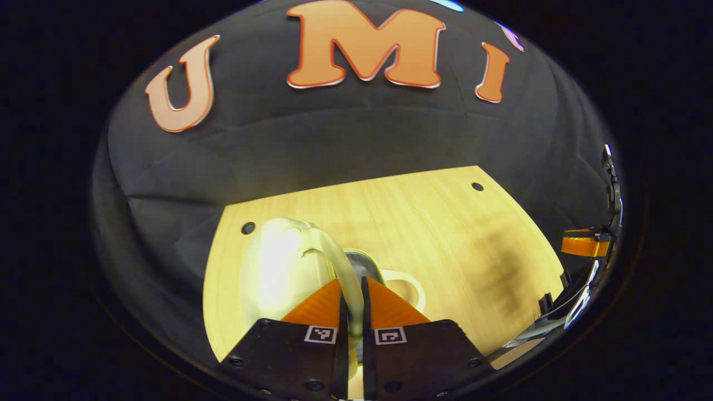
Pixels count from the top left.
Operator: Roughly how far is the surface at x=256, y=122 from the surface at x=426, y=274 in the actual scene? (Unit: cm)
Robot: My estimate is 63.9 cm.
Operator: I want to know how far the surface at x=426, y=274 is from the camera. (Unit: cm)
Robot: It's about 39.6 cm away.
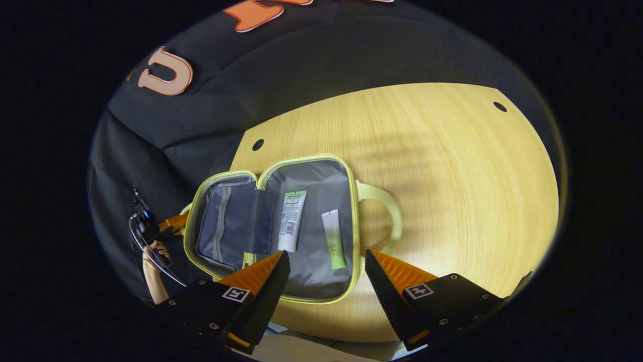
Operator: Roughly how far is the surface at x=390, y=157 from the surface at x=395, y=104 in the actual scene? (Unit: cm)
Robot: My estimate is 19.3 cm.
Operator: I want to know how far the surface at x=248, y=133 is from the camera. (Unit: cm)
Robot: It's about 60.2 cm away.
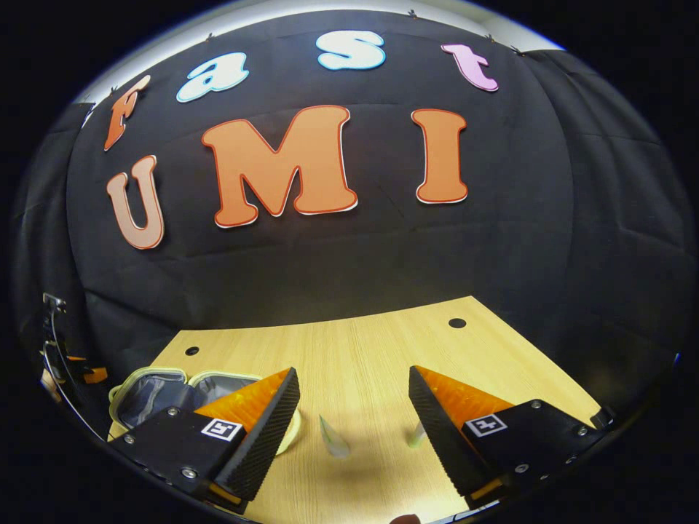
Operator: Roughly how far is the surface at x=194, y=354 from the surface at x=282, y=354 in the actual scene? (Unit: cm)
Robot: My estimate is 30.1 cm.
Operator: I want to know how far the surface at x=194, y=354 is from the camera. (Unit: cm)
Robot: It's about 55.6 cm away.
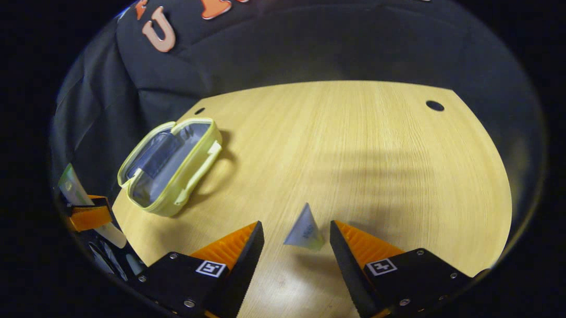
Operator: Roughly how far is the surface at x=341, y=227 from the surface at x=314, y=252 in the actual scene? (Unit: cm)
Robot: My estimate is 9.7 cm.
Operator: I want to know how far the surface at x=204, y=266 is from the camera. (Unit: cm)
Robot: It's about 6.6 cm away.
